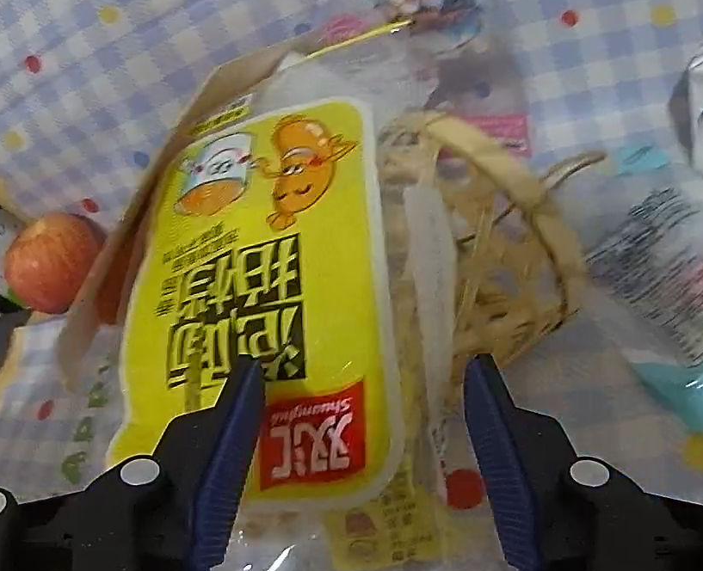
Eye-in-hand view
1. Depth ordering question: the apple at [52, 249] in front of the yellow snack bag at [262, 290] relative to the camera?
no
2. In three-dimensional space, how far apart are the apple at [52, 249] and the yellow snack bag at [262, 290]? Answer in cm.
28.0 centimeters
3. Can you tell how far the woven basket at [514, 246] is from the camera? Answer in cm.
14.0 centimeters
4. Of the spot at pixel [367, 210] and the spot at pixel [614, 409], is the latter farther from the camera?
yes
